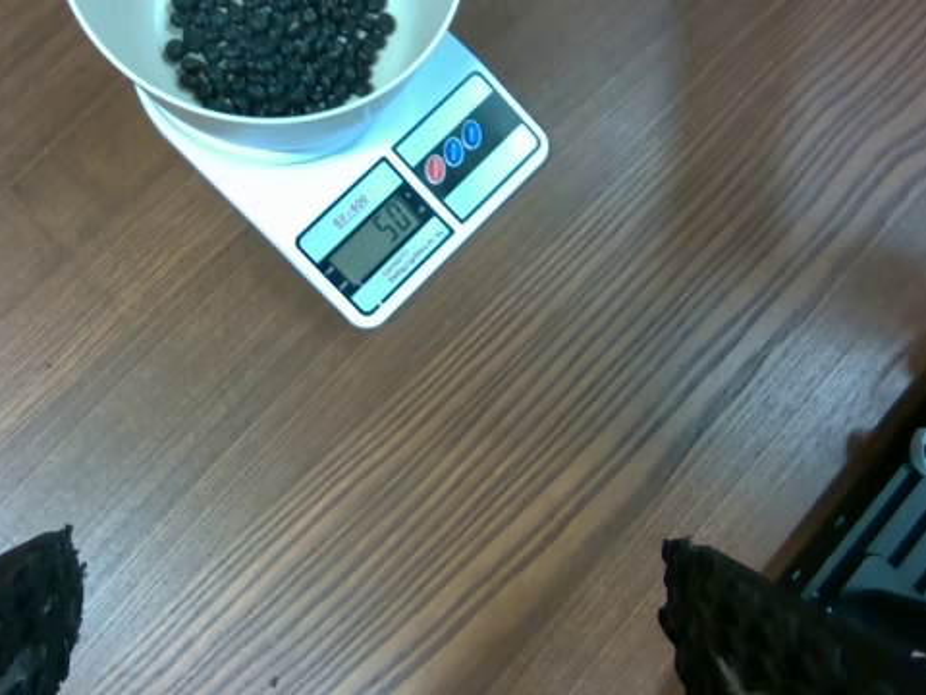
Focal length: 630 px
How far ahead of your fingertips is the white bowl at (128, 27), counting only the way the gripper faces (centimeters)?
25.1 cm
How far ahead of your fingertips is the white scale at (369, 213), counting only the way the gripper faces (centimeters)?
25.5 cm
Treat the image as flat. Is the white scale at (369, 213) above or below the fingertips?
Above
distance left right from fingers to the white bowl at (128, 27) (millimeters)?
Left by 119 mm
